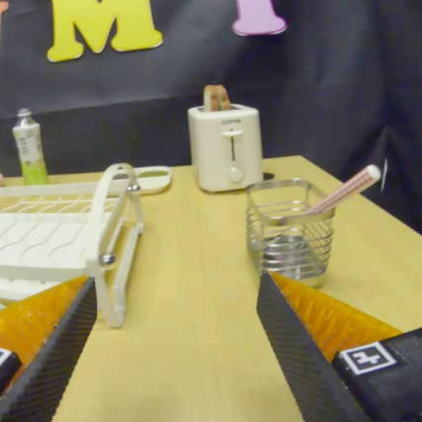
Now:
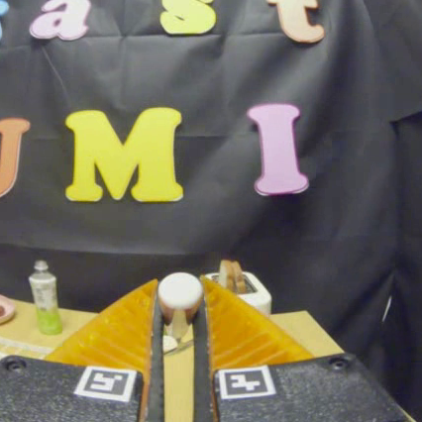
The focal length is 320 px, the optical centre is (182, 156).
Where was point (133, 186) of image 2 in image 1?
[112, 38]
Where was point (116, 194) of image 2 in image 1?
[96, 48]
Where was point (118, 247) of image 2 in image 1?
[102, 101]
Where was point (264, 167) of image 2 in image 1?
[241, 11]
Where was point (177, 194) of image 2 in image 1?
[157, 40]
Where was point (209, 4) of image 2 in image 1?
out of view
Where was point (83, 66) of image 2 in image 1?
out of view
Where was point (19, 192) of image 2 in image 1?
[1, 65]
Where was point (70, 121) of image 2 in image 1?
out of view
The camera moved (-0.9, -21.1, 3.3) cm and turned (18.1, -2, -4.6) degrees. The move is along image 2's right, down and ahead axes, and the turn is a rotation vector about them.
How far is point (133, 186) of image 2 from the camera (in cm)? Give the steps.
Same point in image 1: (112, 38)
Lens distortion: too large to triangulate
Estimated depth ≈ 90.9 cm
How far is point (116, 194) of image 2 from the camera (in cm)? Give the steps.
Same point in image 1: (96, 48)
Lens distortion: too large to triangulate
Estimated depth ≈ 90.1 cm
